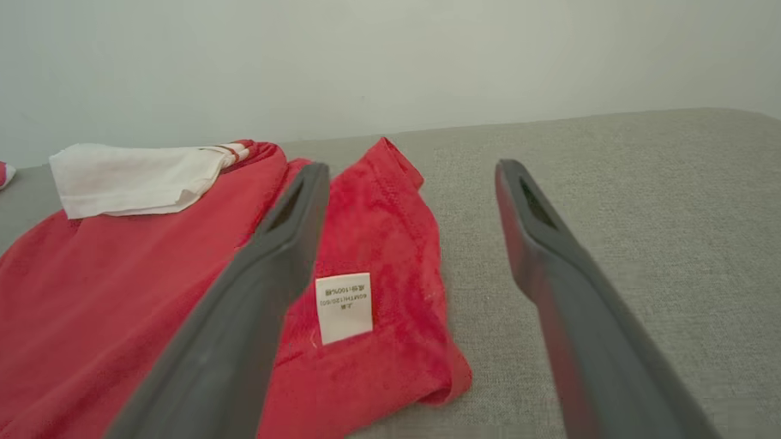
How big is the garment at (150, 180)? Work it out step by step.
Physical size: about 12.6 cm
Endpoints: (55, 181), (215, 180)
Size in the image = sqrt((215 - 55)^2 + (181 - 180)^2) = 160 px
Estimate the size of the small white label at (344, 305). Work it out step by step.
Physical size: about 3.3 cm
Endpoints: (341, 275), (348, 337)
Size in the image = sqrt((348 - 341)^2 + (337 - 275)^2) = 62 px
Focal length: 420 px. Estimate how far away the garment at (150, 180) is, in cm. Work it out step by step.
Depth = focal length * physical size / size in the image = 420 * 12.6 / 160 = 33.1 cm
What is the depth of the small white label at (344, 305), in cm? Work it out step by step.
Depth = focal length * physical size / size in the image = 420 * 3.3 / 62 = 22.4 cm
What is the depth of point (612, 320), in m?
0.071
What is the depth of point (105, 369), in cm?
20.2
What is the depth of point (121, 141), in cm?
69.7
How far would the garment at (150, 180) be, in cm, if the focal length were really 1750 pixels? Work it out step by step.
Depth = focal length * physical size / size in the image = 1750 * 12.6 / 160 = 137.8 cm
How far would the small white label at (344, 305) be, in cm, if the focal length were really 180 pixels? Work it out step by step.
Depth = focal length * physical size / size in the image = 180 * 3.3 / 62 = 9.6 cm
